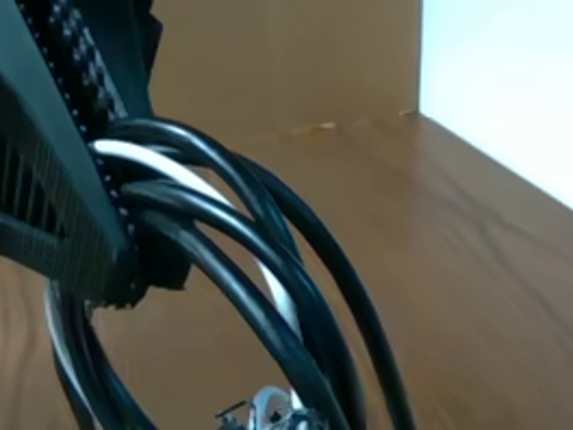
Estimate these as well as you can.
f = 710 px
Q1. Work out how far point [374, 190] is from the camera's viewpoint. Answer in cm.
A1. I'd say 86.7 cm.

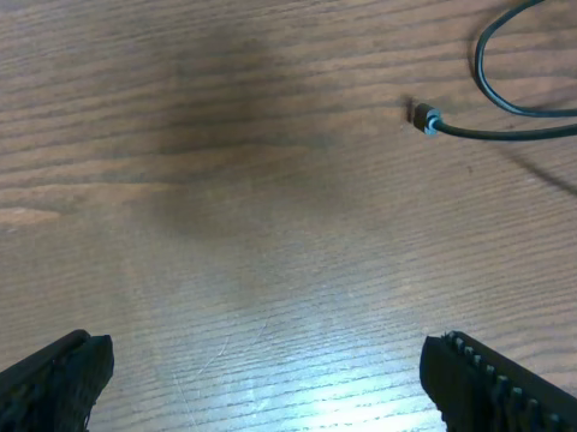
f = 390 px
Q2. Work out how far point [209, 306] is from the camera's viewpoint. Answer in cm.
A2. I'd say 23.6 cm.

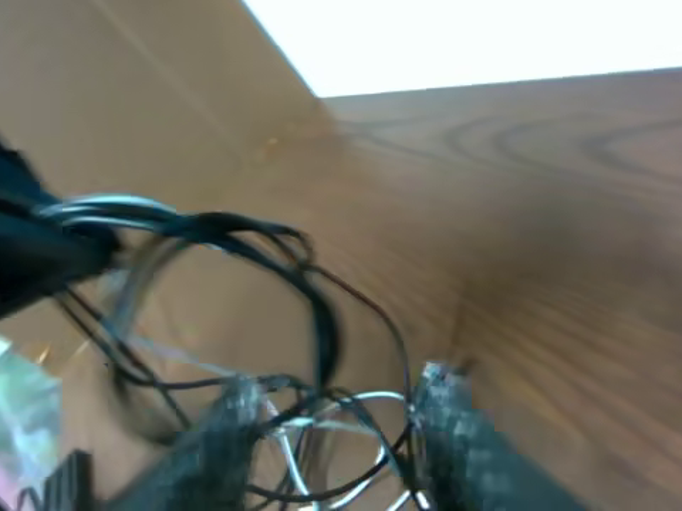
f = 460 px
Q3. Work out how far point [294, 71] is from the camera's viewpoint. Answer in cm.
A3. I'd say 100.8 cm.

